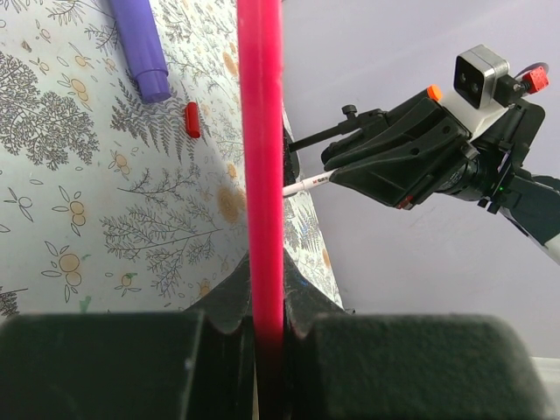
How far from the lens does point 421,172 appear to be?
332mm

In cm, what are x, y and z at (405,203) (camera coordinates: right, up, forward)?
(13.8, 1.0, 35.6)

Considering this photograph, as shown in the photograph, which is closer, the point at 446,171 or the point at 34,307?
the point at 34,307

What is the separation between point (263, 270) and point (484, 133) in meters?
0.382

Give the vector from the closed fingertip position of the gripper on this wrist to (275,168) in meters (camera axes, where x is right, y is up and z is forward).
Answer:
(0.002, 0.026, -0.090)

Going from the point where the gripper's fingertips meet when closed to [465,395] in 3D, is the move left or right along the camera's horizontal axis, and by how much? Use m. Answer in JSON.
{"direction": "right", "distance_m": 0.018}

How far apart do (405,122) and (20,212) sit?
0.324 meters

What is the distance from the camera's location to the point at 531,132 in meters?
0.361

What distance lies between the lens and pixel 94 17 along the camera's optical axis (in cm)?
28.4

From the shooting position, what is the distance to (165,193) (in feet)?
0.993

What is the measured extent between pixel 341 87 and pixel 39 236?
709mm

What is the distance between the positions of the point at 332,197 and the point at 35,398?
0.766m

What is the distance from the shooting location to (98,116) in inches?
10.10

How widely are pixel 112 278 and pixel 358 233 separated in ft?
1.990

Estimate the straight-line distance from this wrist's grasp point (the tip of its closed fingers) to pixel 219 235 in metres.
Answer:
0.222

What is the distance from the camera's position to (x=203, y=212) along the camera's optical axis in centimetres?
34.8

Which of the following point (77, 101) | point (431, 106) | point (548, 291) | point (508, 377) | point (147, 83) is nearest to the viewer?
point (508, 377)

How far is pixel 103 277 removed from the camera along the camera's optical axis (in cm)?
22.0

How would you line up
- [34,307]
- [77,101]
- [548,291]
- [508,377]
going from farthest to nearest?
[548,291] > [77,101] > [34,307] > [508,377]

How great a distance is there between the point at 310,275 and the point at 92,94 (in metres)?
0.436

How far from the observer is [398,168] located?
331mm

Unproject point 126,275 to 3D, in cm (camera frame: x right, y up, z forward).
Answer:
(-10.2, -4.3, 23.7)

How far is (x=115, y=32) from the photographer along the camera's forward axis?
30.2cm

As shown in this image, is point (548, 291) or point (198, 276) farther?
point (548, 291)

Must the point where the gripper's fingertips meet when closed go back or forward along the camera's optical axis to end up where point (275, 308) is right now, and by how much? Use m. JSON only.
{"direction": "back", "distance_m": 0.077}

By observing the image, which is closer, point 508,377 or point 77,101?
point 508,377

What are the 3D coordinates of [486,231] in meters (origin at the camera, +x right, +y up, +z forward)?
(0.416, -0.036, 0.665)
